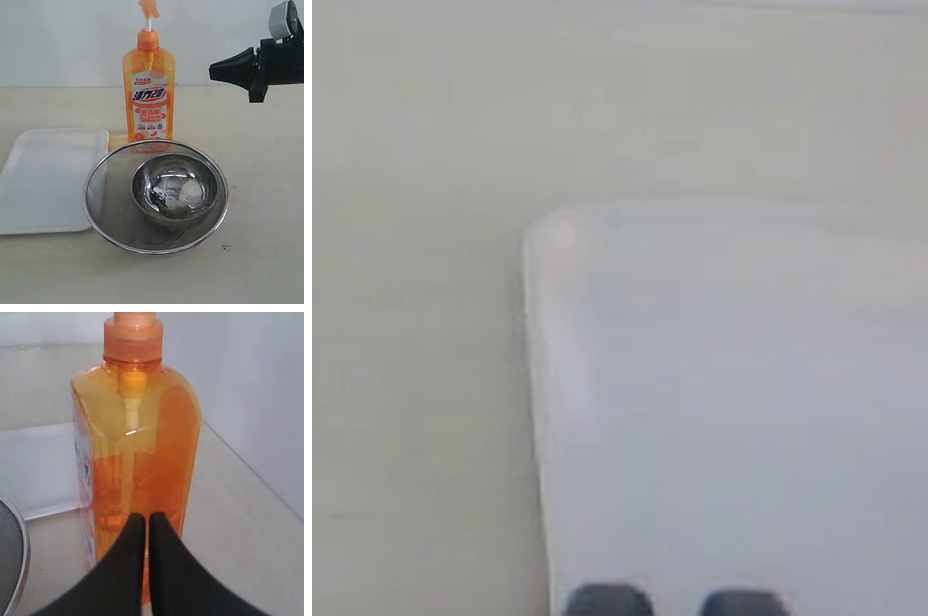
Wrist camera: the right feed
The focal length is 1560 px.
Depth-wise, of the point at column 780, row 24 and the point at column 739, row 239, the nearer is the point at column 739, row 239.
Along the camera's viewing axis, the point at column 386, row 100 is 58 centimetres out.
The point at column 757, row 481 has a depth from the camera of 41 centimetres.
